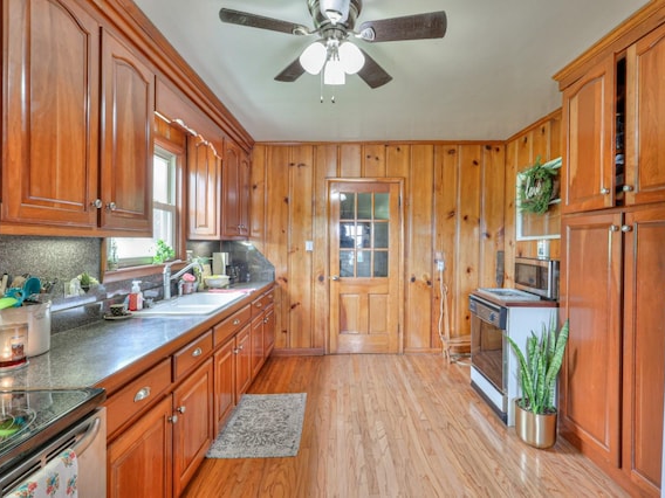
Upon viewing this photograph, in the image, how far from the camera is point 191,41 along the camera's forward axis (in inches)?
75.7

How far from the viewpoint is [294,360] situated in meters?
3.72

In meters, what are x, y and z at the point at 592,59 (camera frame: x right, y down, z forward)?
(1.54, -1.12, 1.92)

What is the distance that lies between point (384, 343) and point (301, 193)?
2004 mm

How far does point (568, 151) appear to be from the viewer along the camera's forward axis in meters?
2.15

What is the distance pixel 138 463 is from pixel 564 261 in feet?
8.40

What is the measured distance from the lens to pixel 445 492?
176 centimetres

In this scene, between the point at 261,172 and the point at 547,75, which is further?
the point at 261,172

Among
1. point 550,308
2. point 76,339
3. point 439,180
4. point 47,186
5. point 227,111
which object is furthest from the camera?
point 439,180

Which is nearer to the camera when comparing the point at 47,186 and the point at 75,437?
the point at 75,437

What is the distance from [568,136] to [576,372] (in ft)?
5.00

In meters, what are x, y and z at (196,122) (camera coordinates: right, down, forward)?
(-1.02, -0.96, 2.51)

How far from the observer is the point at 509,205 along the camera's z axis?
362cm

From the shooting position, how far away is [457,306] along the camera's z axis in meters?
3.85

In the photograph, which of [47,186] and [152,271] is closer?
[47,186]

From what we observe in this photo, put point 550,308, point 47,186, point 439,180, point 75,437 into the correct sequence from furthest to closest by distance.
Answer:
point 439,180 → point 550,308 → point 47,186 → point 75,437

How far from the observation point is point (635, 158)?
5.41 feet

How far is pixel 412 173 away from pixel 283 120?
1583 mm

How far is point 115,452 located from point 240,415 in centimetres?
147

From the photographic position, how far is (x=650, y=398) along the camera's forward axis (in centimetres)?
156

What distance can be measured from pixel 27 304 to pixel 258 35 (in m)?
1.70

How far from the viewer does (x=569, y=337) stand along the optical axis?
6.92 feet

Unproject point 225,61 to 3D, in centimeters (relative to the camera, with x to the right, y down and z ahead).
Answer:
(-69, -121, 214)
